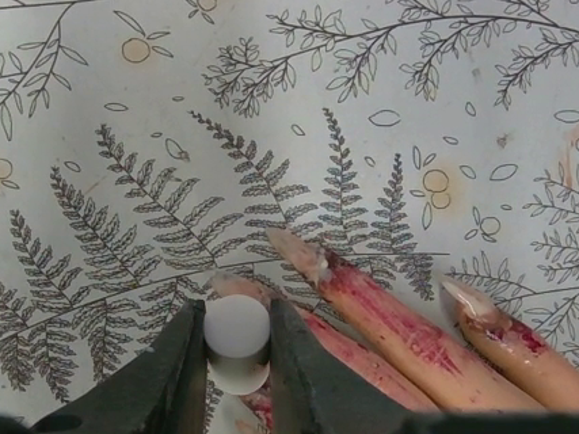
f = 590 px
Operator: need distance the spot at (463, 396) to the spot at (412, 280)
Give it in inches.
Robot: 1.8 inches
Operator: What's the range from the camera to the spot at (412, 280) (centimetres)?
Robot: 19.7 centimetres
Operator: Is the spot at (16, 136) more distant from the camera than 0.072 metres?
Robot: yep
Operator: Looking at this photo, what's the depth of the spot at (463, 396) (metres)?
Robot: 0.164 metres
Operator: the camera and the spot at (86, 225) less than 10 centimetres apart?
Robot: nope
